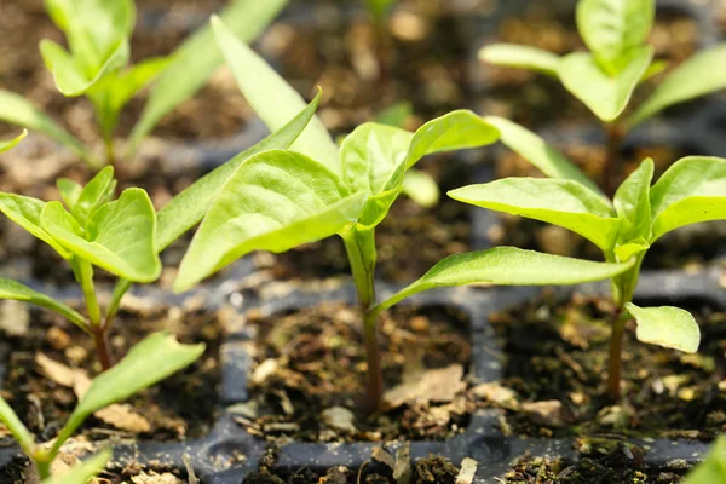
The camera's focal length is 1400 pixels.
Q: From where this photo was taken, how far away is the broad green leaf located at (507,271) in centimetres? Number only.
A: 21.9
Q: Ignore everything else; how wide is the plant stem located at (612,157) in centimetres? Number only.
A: 0.3
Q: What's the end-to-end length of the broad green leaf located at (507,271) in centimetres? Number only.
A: 4.1
